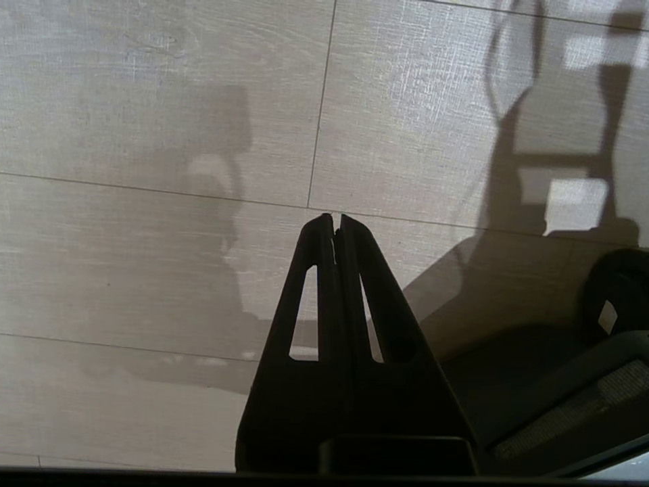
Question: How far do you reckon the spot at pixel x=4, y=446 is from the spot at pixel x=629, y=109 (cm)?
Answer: They're about 82.5 cm apart.

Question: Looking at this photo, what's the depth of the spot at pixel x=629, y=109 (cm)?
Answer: Looks like 42.5 cm.

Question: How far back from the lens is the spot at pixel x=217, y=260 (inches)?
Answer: It's roughly 18.3 in from the lens.

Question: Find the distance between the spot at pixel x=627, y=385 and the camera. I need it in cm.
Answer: 28.6 cm, roughly.

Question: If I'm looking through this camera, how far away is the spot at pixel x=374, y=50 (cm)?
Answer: Roughly 39.3 cm from the viewpoint.

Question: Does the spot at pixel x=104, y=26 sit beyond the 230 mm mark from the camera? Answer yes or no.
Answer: yes

